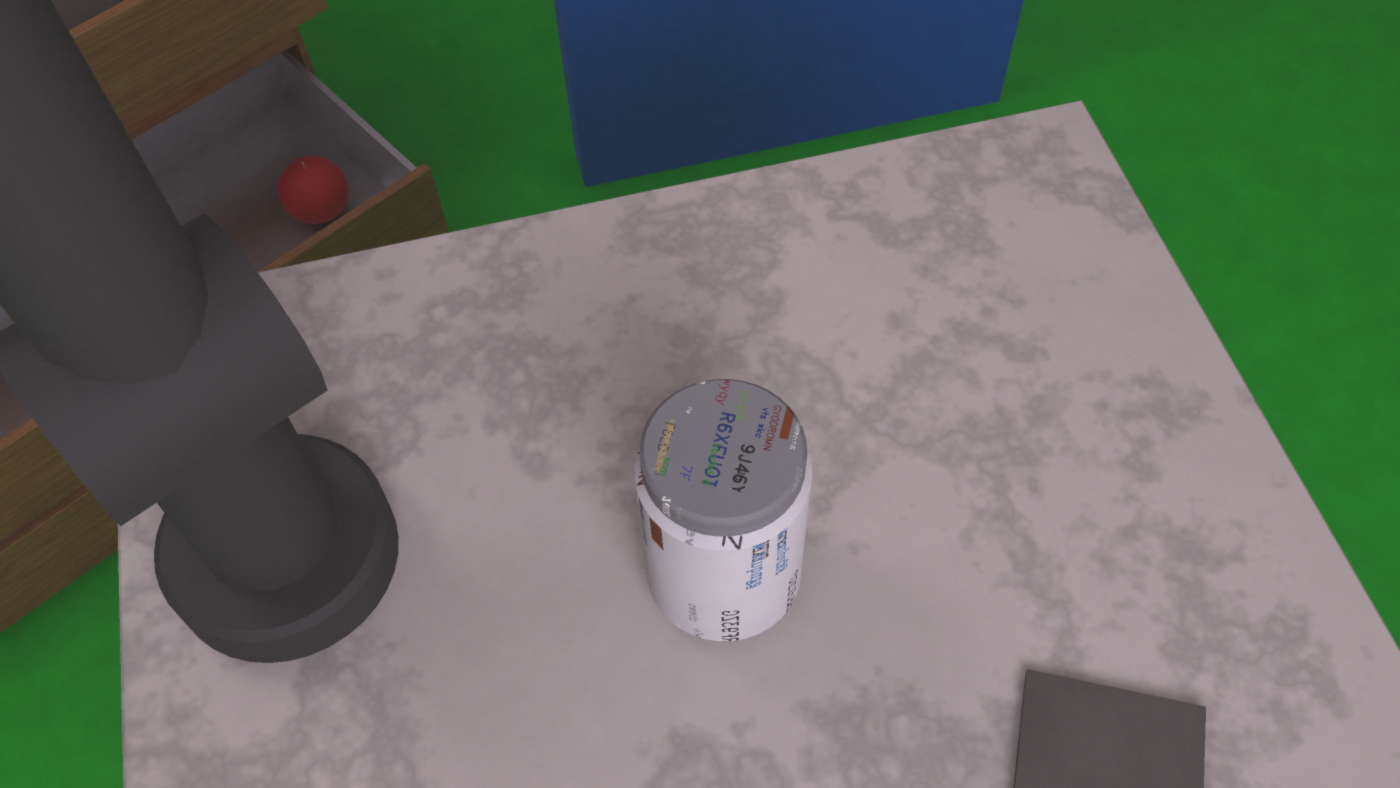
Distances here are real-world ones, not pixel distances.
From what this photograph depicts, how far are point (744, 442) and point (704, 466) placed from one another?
0.80 inches

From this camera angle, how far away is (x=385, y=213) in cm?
142.1

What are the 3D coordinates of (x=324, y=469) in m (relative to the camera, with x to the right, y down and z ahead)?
(-0.187, 0.038, 0.651)

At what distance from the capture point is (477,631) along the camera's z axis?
64.0 centimetres

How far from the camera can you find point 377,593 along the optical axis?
639 millimetres

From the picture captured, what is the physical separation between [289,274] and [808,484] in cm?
36.6

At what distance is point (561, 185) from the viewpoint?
174.3 cm

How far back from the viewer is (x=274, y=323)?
0.492 metres

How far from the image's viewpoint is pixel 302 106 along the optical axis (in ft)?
5.341

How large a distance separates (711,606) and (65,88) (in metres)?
0.338

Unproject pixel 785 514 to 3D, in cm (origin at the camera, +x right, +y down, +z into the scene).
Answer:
(3.6, 5.1, 54.9)

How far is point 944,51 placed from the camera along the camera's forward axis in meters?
1.696

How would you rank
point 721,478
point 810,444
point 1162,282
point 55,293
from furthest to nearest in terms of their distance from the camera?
point 1162,282, point 810,444, point 721,478, point 55,293

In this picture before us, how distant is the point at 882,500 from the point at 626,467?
135 millimetres

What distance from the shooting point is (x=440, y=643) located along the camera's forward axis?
25.09 inches

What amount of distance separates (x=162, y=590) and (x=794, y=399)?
332 mm

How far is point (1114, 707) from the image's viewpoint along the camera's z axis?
0.609 metres

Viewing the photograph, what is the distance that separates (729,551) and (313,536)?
20.2cm

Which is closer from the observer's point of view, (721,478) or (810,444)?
(721,478)

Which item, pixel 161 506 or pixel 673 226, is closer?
pixel 161 506

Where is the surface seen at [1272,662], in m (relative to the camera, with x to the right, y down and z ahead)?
(0.274, 0.128, 0.625)

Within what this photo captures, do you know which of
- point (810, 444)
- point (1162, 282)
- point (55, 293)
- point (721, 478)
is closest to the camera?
point (55, 293)

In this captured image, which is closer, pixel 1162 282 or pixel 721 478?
pixel 721 478
